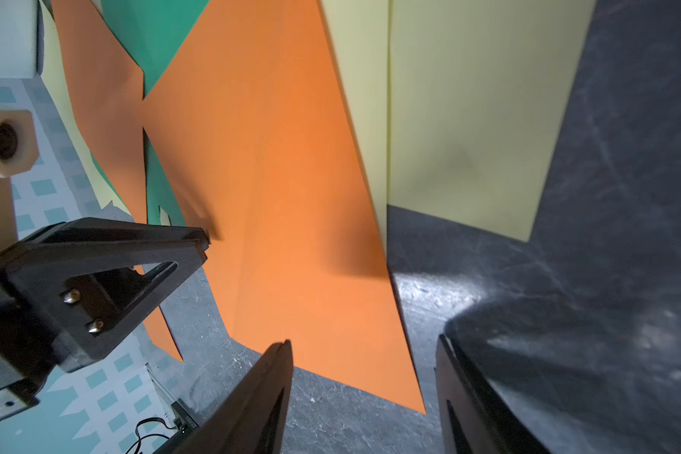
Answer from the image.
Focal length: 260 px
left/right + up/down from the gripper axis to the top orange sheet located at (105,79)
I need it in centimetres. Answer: 22.9 centimetres to the left / 9.0 centimetres up
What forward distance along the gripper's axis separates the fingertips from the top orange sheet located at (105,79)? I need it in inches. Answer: roughly 7.5 inches
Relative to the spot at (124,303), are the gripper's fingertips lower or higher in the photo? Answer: lower
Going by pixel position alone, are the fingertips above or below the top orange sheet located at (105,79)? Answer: below
